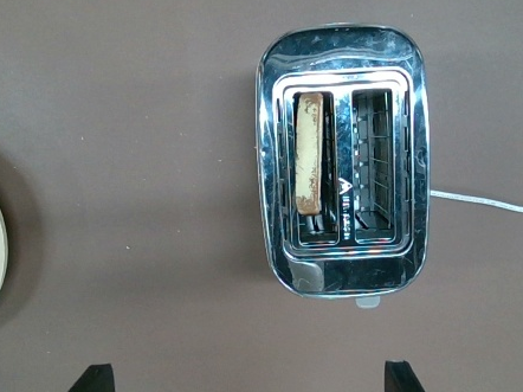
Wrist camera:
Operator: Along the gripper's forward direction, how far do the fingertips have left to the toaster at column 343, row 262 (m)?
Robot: around 0.255 m
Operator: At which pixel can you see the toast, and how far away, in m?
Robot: column 310, row 155, 0.375 m
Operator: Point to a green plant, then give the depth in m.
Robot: There isn't a green plant in this view.
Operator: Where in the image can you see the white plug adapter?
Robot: This image doesn't seem to have a white plug adapter in it.
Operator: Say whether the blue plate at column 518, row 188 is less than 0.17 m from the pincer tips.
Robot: I can't spot any blue plate.
